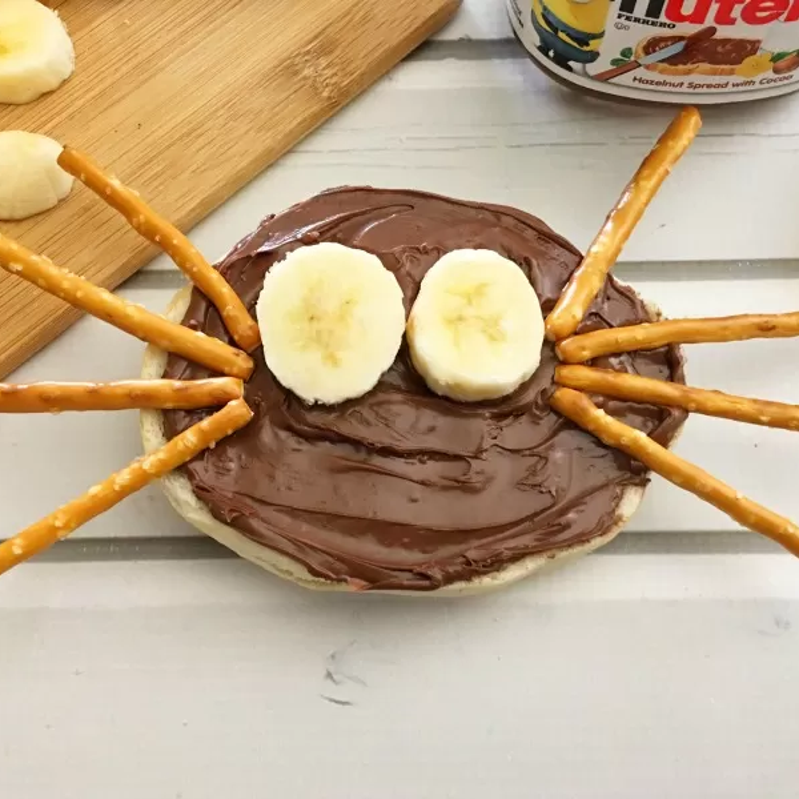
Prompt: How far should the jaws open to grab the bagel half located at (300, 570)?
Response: Just about 9.2 cm.

